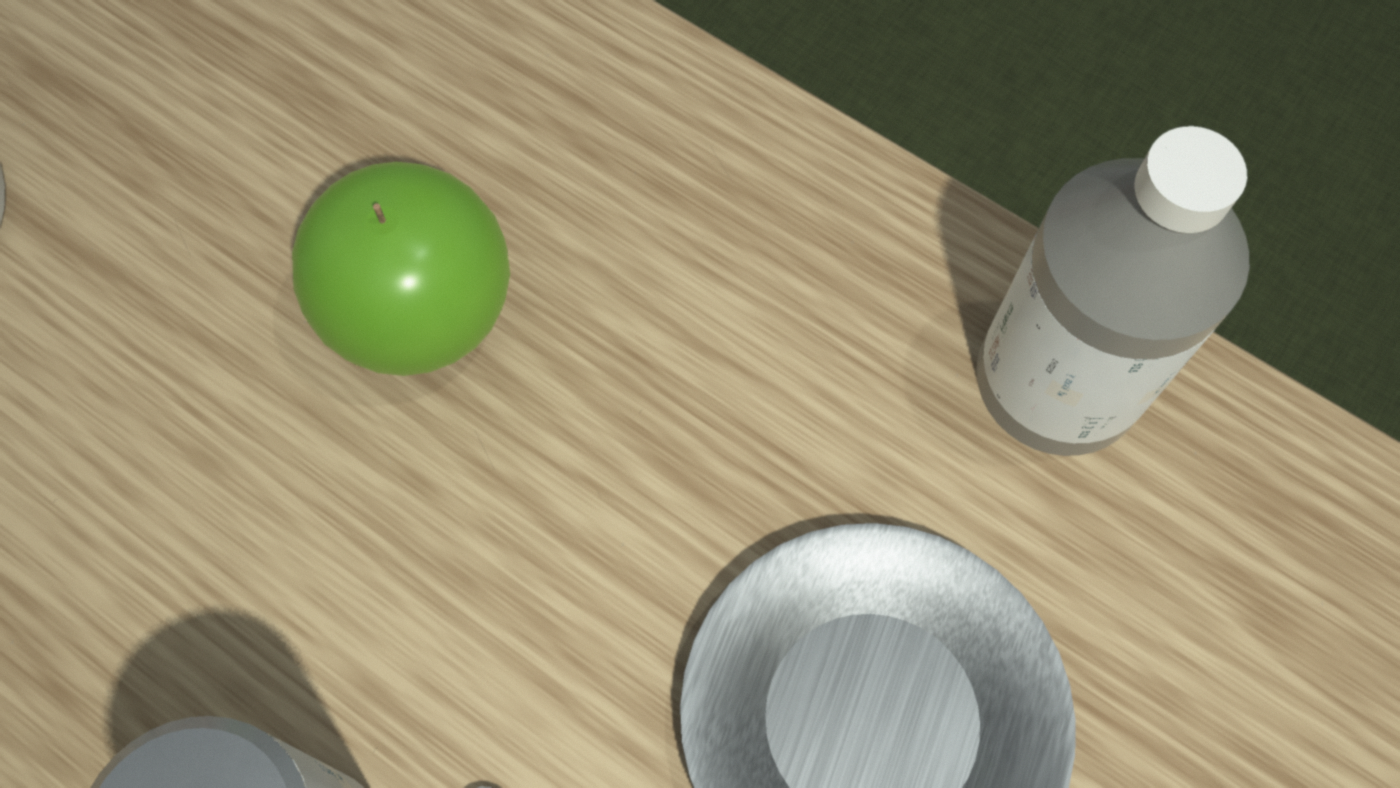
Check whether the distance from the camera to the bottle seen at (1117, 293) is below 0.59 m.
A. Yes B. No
A
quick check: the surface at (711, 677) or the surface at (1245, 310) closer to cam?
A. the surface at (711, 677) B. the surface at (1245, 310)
A
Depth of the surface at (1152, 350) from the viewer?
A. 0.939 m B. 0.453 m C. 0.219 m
B
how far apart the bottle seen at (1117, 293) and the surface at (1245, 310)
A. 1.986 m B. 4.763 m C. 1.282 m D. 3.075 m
C
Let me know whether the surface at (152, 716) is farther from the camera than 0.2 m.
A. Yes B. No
A
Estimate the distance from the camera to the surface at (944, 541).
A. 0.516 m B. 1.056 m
A
